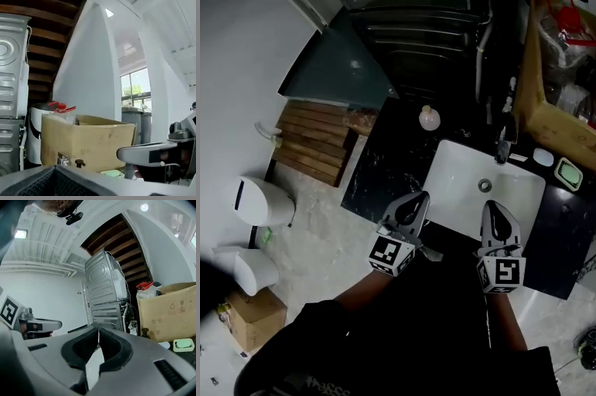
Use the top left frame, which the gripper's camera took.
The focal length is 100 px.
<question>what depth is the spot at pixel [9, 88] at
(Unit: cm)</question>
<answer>Its depth is about 48.0 cm.</answer>
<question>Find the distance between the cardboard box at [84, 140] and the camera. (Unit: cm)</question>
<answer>Roughly 47.5 cm.</answer>
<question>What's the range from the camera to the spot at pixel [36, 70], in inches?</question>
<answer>It's roughly 68.0 in from the lens.</answer>
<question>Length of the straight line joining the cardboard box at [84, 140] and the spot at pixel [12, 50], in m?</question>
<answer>~0.730 m</answer>
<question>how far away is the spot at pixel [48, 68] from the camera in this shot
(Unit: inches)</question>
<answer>It's roughly 70.4 in from the lens.</answer>
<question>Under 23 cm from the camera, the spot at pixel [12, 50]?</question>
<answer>no</answer>
